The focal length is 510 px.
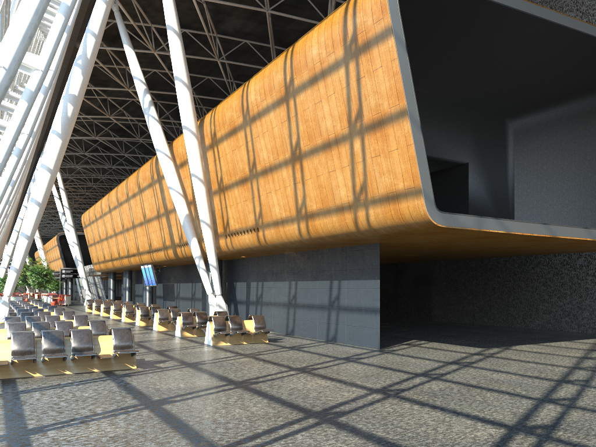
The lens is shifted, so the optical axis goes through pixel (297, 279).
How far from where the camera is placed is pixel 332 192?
43.0 feet

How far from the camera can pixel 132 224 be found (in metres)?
30.5

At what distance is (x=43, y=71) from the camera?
559 cm

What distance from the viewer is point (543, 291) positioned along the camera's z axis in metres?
21.7

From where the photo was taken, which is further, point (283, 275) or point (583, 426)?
point (283, 275)

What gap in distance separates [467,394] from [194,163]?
13.7 metres

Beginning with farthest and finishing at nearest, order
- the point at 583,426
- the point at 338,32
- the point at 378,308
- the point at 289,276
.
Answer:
the point at 289,276 > the point at 378,308 > the point at 338,32 > the point at 583,426

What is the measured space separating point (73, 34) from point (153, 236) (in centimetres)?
1043

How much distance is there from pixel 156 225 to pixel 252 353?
14940mm

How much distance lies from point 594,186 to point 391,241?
9326 mm

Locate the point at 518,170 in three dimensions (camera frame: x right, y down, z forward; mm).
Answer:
(9051, -4477, 21082)

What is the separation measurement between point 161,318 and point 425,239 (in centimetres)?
1168

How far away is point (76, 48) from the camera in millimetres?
27212

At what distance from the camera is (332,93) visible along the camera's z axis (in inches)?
479

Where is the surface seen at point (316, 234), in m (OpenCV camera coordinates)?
(0.53, -1.24, 14.30)

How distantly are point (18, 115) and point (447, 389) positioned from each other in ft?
24.6

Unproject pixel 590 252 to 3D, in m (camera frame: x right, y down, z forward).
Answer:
(11.41, -1.03, 20.02)

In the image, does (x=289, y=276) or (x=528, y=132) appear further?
(x=528, y=132)

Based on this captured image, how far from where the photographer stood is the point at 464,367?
11.3 metres

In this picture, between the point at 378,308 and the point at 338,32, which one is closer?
the point at 338,32

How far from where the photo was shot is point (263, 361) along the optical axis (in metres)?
12.2

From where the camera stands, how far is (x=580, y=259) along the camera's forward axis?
20354mm

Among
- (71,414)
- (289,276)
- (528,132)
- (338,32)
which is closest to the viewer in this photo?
(71,414)
